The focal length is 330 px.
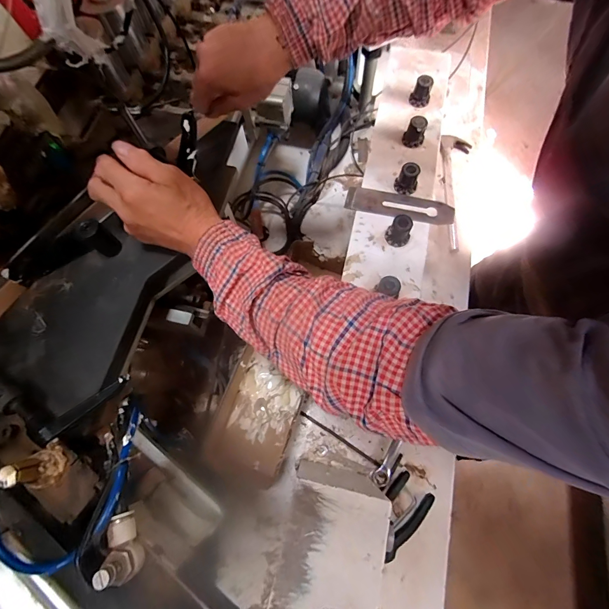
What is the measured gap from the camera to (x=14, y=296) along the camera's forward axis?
36.2 centimetres

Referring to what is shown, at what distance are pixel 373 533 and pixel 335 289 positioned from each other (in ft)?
0.988

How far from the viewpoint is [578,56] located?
10.39 inches

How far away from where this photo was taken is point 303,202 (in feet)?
2.405

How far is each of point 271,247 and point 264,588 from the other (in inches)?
24.15

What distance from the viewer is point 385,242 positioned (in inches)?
20.04

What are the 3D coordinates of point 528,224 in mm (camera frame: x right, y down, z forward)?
(1055, -378, 1535)

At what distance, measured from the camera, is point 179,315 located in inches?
17.14

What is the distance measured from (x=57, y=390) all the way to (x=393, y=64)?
0.751 meters

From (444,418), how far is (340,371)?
0.078 m

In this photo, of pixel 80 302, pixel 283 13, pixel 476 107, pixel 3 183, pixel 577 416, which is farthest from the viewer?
pixel 476 107

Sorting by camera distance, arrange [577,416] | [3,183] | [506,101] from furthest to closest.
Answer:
[506,101], [3,183], [577,416]

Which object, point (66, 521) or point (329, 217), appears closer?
point (66, 521)

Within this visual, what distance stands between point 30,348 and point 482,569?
1345mm

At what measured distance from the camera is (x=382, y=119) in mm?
586

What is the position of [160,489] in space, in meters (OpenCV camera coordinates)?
(-0.142, 0.182, 0.321)

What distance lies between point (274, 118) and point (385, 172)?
0.217m

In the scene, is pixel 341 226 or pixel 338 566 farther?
pixel 341 226

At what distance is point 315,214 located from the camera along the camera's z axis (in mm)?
750

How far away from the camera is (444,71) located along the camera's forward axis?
61.5 centimetres

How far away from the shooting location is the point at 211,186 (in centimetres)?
42.9

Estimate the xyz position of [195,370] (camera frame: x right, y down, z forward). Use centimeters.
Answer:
(-21.2, 12.9, 63.3)

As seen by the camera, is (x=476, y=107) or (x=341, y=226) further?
(x=476, y=107)
